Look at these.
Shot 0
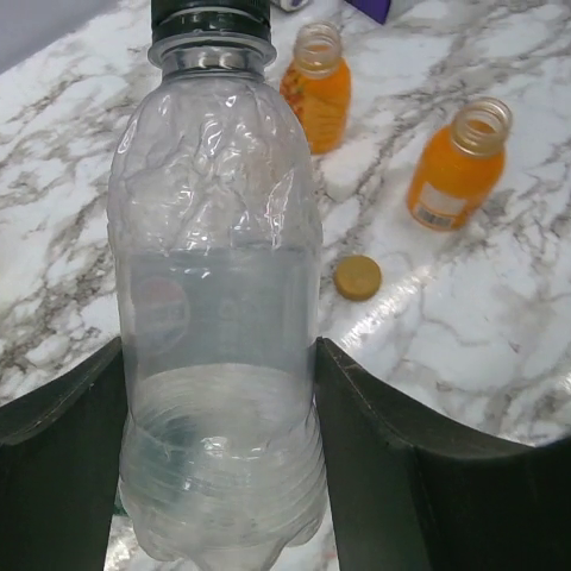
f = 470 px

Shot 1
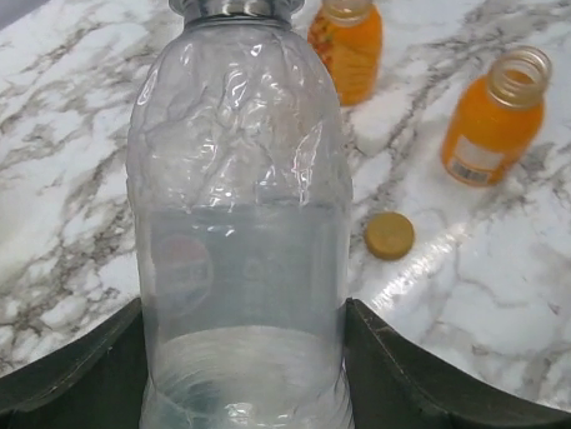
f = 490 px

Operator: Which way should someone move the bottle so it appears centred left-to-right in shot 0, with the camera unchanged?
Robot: left
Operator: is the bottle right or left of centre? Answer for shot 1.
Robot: right
